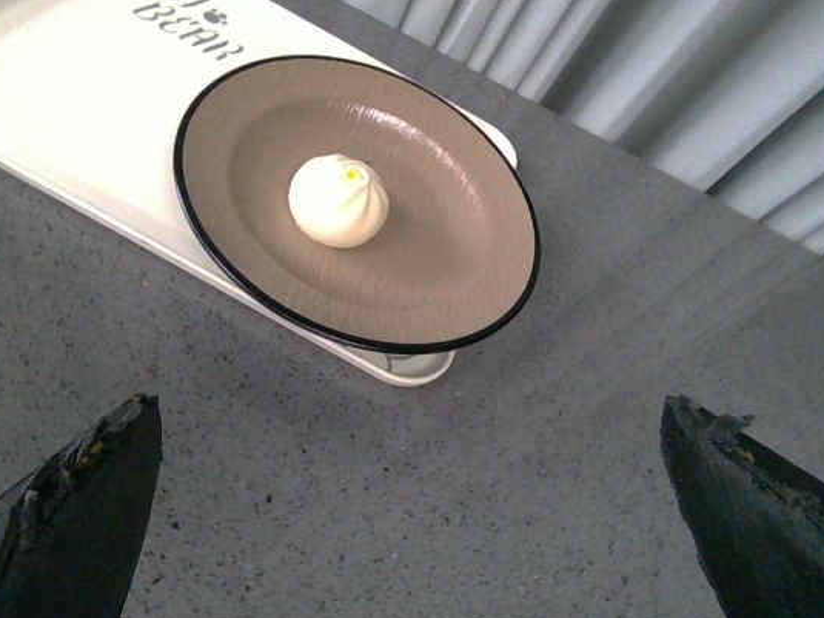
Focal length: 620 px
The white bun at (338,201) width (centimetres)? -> 6
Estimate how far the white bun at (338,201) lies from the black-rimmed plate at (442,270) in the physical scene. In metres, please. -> 0.08
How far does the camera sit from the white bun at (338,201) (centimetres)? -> 33
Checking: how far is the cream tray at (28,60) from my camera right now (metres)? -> 0.40
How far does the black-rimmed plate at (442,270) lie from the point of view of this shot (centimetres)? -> 36
